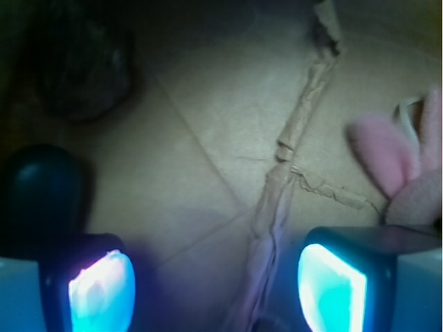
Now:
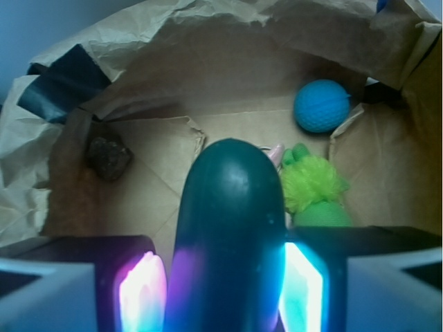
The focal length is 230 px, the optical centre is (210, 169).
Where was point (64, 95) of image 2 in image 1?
out of view
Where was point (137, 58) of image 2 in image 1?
out of view
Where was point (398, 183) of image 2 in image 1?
out of view
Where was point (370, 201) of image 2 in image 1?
out of view
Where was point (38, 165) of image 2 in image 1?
out of view
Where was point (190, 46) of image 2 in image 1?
out of view
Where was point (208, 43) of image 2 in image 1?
out of view
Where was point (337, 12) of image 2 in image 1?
out of view
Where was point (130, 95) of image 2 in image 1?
out of view
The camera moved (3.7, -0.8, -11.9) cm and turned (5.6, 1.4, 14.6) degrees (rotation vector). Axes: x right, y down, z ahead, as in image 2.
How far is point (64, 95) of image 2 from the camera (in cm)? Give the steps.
Same point in image 1: out of view, so can't triangulate
Depth by eye ≈ 10.1 cm
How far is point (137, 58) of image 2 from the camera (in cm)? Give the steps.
Same point in image 1: out of view, so can't triangulate
Depth by eye ≈ 11.6 cm
